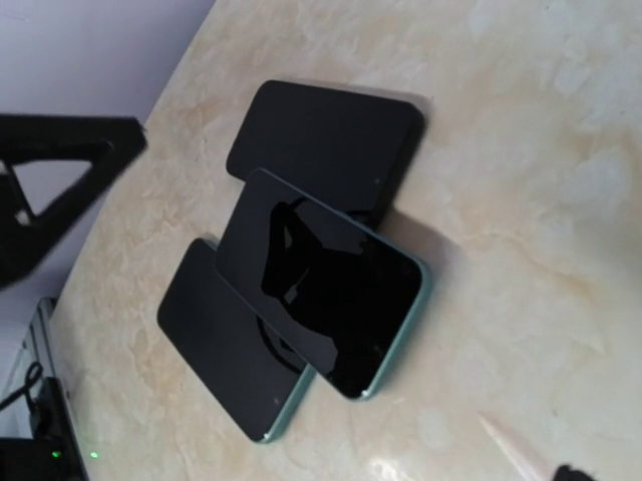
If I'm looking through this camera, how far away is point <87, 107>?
485 millimetres

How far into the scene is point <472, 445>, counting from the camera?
194 millimetres

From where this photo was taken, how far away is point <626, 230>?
175 millimetres

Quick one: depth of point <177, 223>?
389 millimetres

